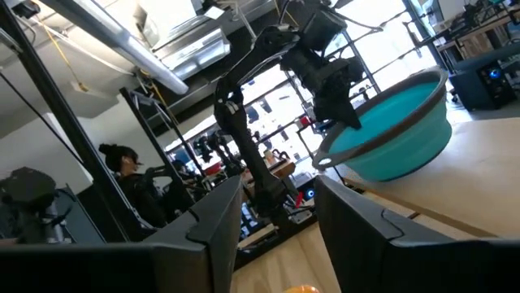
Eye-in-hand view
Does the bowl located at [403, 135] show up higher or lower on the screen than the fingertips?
In the frame, the bowl located at [403, 135] appears higher than the fingertips.
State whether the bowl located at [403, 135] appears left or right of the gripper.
Hmm, right.
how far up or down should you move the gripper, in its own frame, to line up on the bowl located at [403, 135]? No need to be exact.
Move the gripper 4 centimetres down.
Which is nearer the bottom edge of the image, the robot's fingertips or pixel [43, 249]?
Pixel [43, 249] is closer to the bottom edge than the robot's fingertips.
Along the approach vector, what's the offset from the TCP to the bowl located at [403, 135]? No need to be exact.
20 centimetres along the approach axis.
